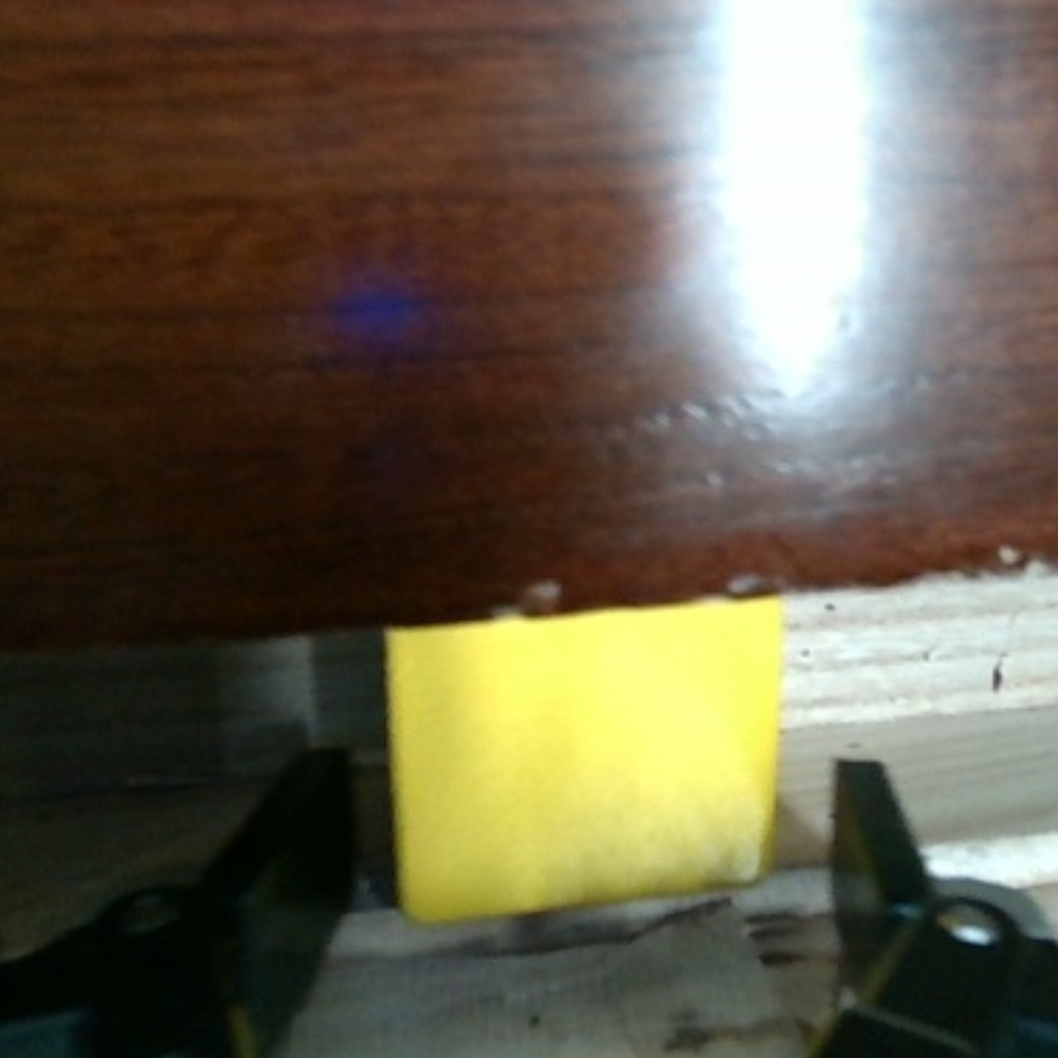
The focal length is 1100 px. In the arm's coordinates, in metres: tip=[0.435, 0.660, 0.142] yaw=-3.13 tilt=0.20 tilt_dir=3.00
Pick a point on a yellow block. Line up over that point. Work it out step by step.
Yellow block: pixel (585, 760)
Spot straight below the gripper: (598, 808)
Offset right in the picture ≈ -0.004 m
Offset up in the picture ≈ 0.018 m
Picture right, in the arm's axes = (cos(yaw), sin(yaw)) = (cos(-3.13), sin(-3.13)) = (-1.000, -0.012)
Picture up, in the arm's axes = (-sin(yaw), cos(yaw)) = (0.012, -1.000)
Move = offset right · picture right + offset up · picture up = -0.004 · (-1.000, -0.012) + 0.018 · (0.012, -1.000) = (0.004, -0.018) m
Target = tip + move = (0.435, 0.660) + (0.004, -0.018) = (0.439, 0.642) m
Length of the move = √(0.004² + (-0.018)²) = 0.018 m
Lined up before the move (within 0.02 m)? 0.018 < 0.02, so yes
